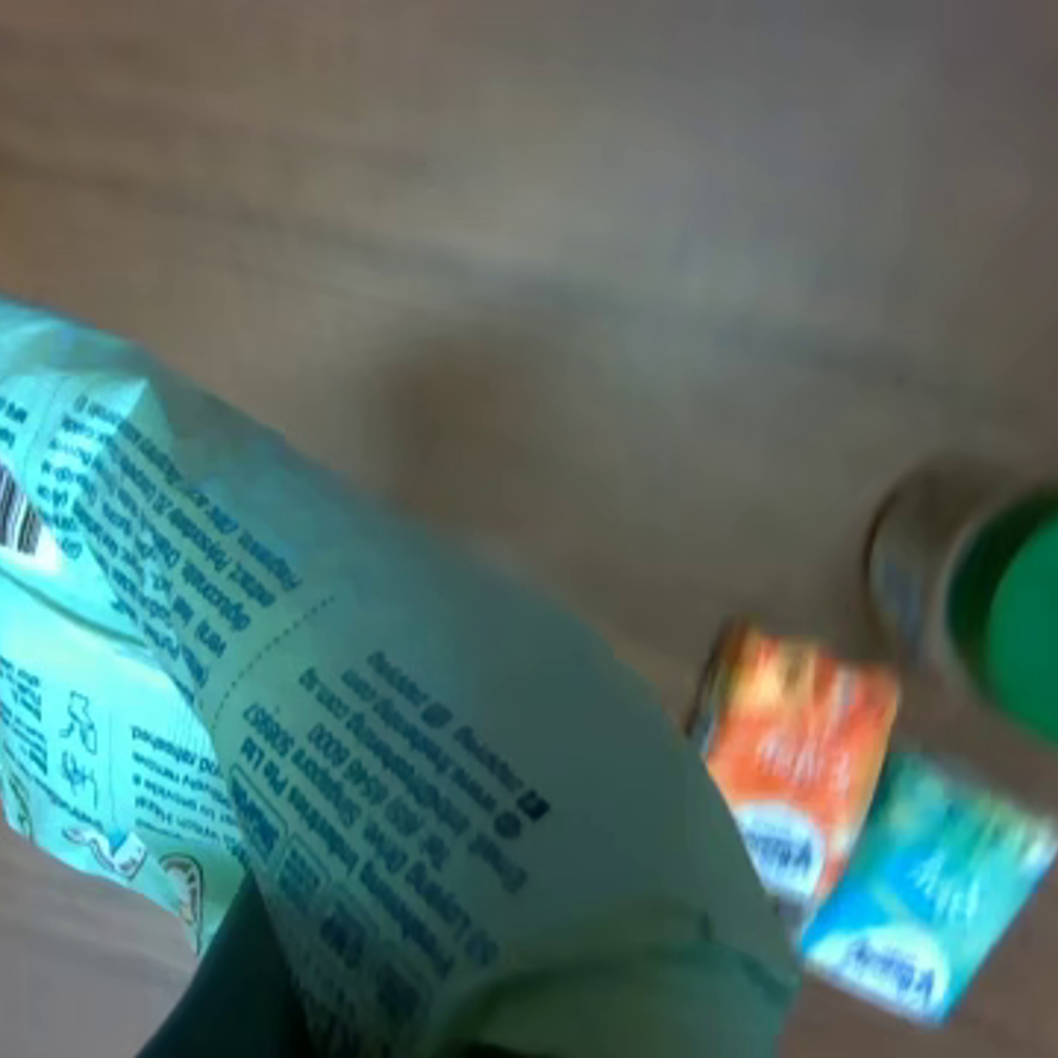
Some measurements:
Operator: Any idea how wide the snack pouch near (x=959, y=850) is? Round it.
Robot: 5 cm
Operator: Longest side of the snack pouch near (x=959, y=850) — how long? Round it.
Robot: 7 cm
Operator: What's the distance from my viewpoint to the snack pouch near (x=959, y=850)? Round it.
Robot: 29 cm
